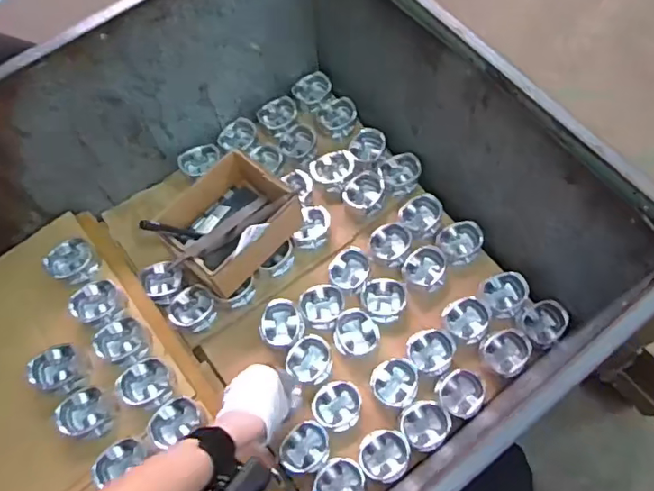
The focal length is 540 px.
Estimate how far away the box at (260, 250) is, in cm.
90.5
